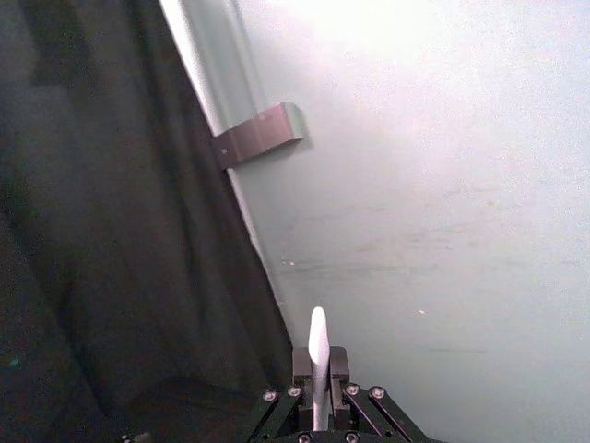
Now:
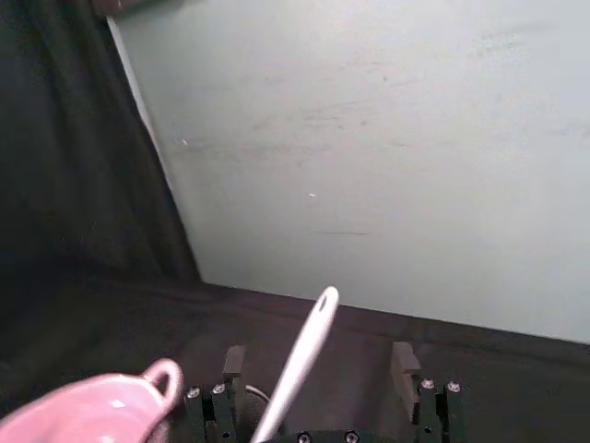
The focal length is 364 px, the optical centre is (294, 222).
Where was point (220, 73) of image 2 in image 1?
[326, 205]
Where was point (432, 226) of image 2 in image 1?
[567, 346]
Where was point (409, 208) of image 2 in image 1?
[535, 326]
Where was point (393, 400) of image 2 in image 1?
out of view
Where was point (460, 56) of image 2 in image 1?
[569, 180]
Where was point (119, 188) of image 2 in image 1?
[234, 308]
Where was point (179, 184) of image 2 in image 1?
[286, 301]
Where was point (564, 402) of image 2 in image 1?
out of view
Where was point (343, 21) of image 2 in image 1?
[442, 157]
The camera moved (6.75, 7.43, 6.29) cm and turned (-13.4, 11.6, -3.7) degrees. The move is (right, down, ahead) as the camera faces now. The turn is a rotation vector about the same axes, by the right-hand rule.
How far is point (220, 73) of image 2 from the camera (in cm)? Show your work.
In image 1: (326, 205)
Lens distortion: small
With the camera's turn undone = (326, 205) rotated by (13.4, -11.6, 3.7) degrees = (255, 117)
Shift in y = 117 − 73 = 44 px
Pixels from centre = 117 − 222 = -105 px
Depth = (focal length × move down − pixels from centre × move ahead) / shift = (364 × 7.43 − (-105) × 6.29) / 44 = (2704.52 − (-660.45)) / 44 = 3364.97 / 44 = 76.5 cm
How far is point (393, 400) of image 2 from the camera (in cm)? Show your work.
In image 1: out of view, so can't triangulate
Depth ≈ 33.2 cm
